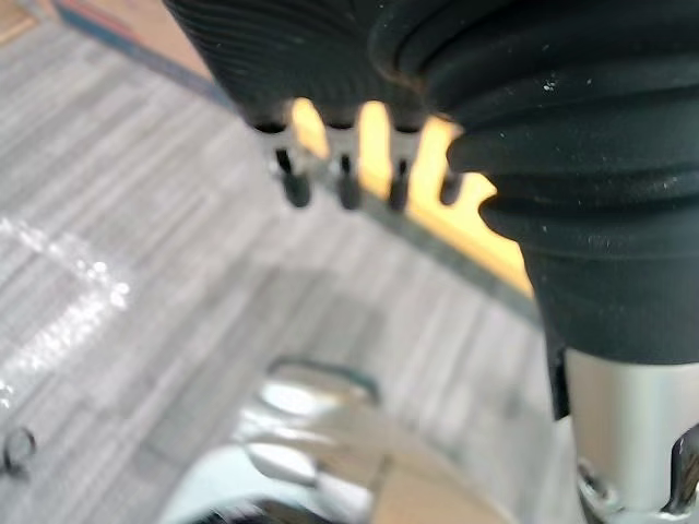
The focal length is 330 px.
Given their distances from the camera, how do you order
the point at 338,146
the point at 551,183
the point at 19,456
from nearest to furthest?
the point at 551,183
the point at 338,146
the point at 19,456

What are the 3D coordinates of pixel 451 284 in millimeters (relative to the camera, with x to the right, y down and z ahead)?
(180, 21, 641)

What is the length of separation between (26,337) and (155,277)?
187 mm

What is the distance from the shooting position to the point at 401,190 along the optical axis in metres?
0.17

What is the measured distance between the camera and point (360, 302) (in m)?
0.59

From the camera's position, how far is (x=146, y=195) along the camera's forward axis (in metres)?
0.59

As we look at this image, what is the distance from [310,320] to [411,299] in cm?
18.9

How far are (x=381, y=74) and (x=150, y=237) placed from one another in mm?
599

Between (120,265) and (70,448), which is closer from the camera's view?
(70,448)

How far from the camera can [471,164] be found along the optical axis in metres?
0.07

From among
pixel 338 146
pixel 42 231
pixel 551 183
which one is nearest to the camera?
pixel 551 183

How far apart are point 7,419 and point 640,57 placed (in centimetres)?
69.7

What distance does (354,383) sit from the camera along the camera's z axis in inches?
21.42

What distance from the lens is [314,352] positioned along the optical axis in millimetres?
549

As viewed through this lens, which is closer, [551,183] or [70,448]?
[551,183]

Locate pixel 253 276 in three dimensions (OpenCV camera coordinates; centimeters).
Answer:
(-18.2, 0.5, 57.1)

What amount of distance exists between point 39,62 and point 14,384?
623 mm

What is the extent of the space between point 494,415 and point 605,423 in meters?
0.57

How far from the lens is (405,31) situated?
0.06 metres

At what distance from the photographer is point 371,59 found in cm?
7.8

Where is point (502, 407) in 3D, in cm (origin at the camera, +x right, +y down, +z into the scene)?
(25.4, 23.6, 58.4)

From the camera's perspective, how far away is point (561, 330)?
0.07 m

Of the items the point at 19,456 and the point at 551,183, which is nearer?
the point at 551,183
